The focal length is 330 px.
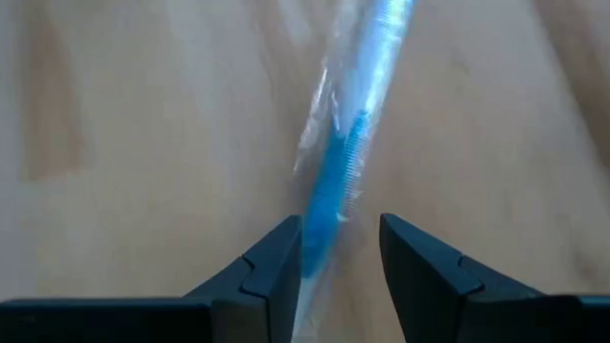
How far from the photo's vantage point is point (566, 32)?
0.364 feet

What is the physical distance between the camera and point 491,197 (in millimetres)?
110

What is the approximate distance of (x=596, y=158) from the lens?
0.11 m

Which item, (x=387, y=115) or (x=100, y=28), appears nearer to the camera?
(x=387, y=115)

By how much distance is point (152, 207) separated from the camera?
0.13 metres

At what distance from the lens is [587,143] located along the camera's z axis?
10.6 cm

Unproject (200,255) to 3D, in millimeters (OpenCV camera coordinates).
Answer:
(-40, 32, 126)

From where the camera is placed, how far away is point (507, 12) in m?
0.12

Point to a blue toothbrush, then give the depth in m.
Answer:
(339, 180), 0.116 m

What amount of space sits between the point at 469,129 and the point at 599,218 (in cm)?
5.1

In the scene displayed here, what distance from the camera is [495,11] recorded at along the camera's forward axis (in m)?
0.12

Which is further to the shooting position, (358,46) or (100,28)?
(100,28)

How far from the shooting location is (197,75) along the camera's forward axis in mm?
134

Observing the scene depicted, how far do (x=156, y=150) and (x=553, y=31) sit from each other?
0.512 feet

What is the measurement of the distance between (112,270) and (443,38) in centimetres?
15.7

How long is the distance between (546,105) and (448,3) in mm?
51

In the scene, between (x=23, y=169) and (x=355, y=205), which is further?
(x=23, y=169)

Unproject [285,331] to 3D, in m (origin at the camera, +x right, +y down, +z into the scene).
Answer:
(-0.004, 0.038, 0.077)
